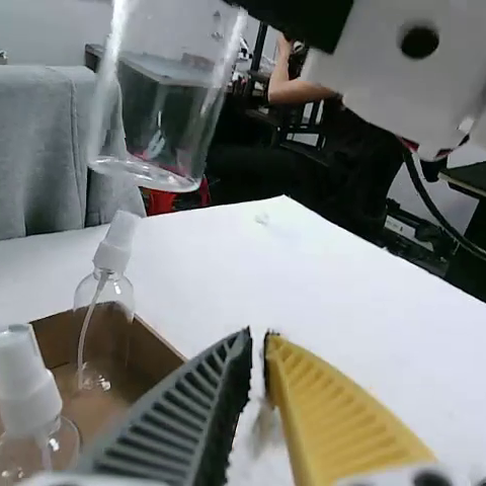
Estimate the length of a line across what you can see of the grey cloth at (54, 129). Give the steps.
Actual size ~ 17.4 cm
Endpoints: (54, 68), (54, 231)
Apparent size = 231 - 68 = 163 px
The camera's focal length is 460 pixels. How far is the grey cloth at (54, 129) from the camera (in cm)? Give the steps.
Distance from the camera = focal length * actual size / apparent size = 460 * 17.4 / 163 = 49.1 cm
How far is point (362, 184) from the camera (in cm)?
155.1
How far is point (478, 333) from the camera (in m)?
0.543
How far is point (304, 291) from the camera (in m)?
0.541
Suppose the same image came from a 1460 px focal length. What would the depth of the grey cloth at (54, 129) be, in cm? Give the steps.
Distance from the camera = focal length * actual size / apparent size = 1460 * 17.4 / 163 = 155.9 cm
